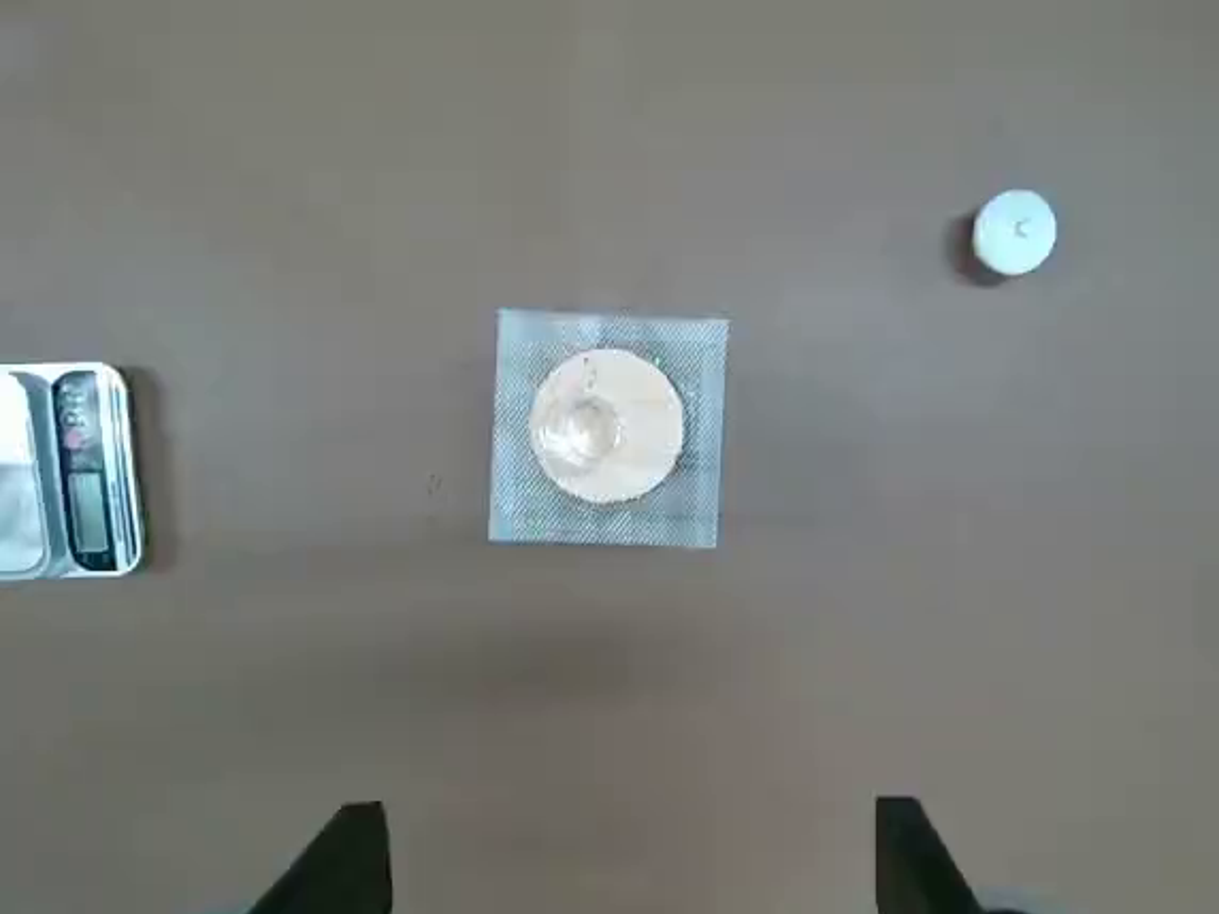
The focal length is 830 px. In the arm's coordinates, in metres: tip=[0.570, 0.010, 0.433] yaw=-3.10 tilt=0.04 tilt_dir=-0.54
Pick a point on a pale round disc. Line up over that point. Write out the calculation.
Pale round disc: at (608, 427)
Going straight down, the gripper lands at: (696, 536)
Gap right in the image: about -0.043 m
Gap up in the image: about 0.075 m
Image right, in the arm's axes = (cos(yaw), sin(yaw)) = (cos(-3.10), sin(-3.10)) = (-0.999, -0.042)
Image up, in the arm's axes = (-sin(yaw), cos(yaw)) = (0.042, -0.999)
Move = gap right * image right + gap up * image up = -0.043 * (-0.999, -0.042) + 0.075 * (0.042, -0.999) = (0.046, -0.073) m
Target = tip + move = (0.570, 0.010) + (0.046, -0.073) = (0.616, -0.063) m
Length of the move = sqrt(0.046^2 + (-0.073)^2) = 0.086 m
Already lined up (within 0.02 m)? 0.086 >= 0.02, so no
